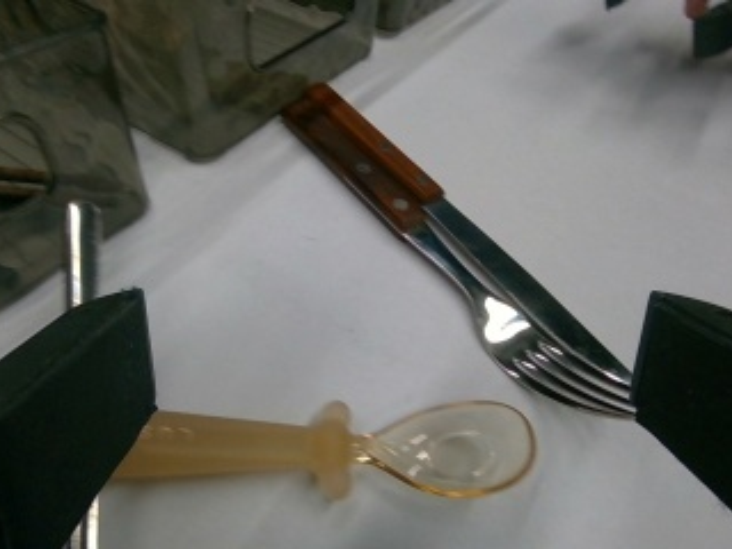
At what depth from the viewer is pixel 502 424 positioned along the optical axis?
15.8cm

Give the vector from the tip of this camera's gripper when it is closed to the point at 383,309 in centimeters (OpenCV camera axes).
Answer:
(0.1, 0.6, 7.0)

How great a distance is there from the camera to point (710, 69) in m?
0.344

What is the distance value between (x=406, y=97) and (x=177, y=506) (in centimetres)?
23.2

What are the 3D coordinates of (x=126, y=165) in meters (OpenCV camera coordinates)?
(-0.089, -0.040, 0.180)

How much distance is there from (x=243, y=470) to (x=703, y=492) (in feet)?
0.452

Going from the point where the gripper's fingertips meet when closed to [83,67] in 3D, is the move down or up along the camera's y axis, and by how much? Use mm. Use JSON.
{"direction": "up", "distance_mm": 70}

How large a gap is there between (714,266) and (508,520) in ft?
0.503

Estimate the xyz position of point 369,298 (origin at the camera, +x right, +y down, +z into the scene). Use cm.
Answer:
(0.1, 0.9, 18.6)

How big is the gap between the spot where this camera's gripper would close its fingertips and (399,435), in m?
0.055

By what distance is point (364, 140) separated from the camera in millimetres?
232

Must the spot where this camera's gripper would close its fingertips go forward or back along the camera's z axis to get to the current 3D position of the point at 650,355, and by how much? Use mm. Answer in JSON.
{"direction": "back", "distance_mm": 29}

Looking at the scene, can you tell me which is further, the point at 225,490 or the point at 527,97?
the point at 527,97

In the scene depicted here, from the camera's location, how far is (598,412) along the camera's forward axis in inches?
6.53

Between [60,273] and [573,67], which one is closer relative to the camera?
[60,273]

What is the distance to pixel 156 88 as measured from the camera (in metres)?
0.203

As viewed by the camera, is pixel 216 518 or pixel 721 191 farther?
pixel 721 191

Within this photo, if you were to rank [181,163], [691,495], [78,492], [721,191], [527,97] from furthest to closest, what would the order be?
[527,97] > [721,191] > [181,163] > [691,495] > [78,492]

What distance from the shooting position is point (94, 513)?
0.126m

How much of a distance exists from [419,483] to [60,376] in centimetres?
10.8

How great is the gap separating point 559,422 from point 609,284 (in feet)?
0.233

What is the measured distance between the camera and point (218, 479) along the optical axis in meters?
0.138

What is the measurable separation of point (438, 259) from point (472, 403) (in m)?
0.060

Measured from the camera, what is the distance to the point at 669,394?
0.269 ft

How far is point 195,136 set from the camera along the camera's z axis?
8.38 inches

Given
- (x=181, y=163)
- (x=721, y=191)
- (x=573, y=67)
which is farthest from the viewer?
(x=573, y=67)

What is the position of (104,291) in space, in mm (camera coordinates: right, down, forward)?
(-94, 6, 175)
